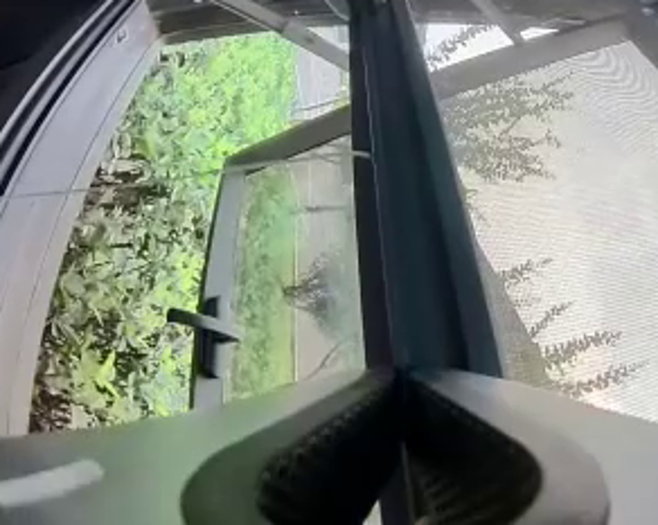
From the viewpoint of this photo, the bar at (404,212) is 0.129 m away.
From the viewpoint of this photo, the point at (206,388) is 0.493 m away.
From the viewpoint of this photo, the point at (395,21) is 0.164 m away.
From the viewpoint of this photo, the point at (212,237) is 0.582 m away.
